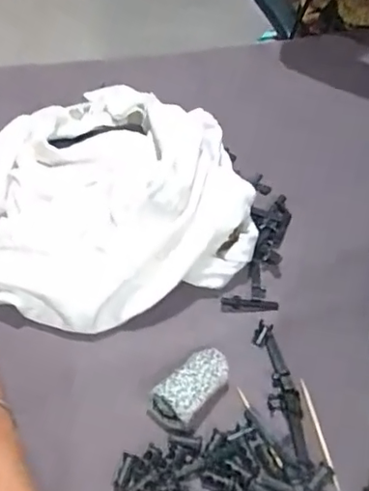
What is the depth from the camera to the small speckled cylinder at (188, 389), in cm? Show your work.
Edge pixels: (219, 350), (159, 422)
True size across the line of sight ~ 5.1 cm
Size in pixels = sqrt((219 - 159)**2 + (422 - 350)**2) = 94 px
Focal length ~ 570 px
Distance = focal length * true size / size in pixels = 570 * 5.1 / 94 = 30.9 cm
